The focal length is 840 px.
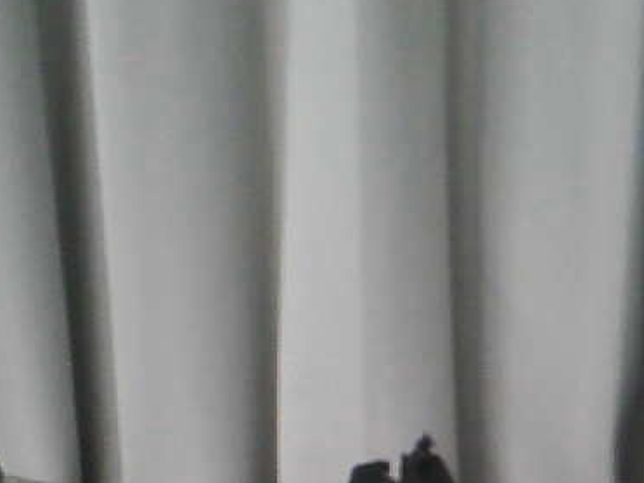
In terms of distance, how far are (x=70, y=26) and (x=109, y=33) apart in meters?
0.078

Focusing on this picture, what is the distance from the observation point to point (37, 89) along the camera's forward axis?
57.5cm

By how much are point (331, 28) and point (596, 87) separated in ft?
0.488

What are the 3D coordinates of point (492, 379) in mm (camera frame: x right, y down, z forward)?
(109, 89, 533)

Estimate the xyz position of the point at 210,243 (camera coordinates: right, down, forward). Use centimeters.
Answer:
(-7.1, 0.1, 55.1)

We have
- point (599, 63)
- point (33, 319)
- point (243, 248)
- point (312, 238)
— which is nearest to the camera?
point (599, 63)

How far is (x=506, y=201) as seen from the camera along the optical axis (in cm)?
50.6

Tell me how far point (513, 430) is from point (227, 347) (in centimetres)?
19.6

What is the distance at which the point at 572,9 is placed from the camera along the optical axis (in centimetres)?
46.3

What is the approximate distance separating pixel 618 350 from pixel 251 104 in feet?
0.883

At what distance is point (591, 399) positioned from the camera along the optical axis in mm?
506

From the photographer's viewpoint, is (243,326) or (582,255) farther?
(243,326)

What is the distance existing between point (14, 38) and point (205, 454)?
295 millimetres

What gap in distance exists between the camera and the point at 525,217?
0.503 metres

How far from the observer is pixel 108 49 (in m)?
0.512

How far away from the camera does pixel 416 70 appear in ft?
1.541

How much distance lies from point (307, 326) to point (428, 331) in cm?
7.8

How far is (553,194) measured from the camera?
0.491 m

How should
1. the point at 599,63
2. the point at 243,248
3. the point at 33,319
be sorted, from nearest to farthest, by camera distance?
1. the point at 599,63
2. the point at 243,248
3. the point at 33,319

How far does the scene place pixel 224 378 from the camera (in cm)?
57.4

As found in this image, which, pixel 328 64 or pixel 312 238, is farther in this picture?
pixel 312 238

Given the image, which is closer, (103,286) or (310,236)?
(310,236)

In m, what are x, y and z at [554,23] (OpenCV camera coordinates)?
(0.129, -0.121, 0.470)
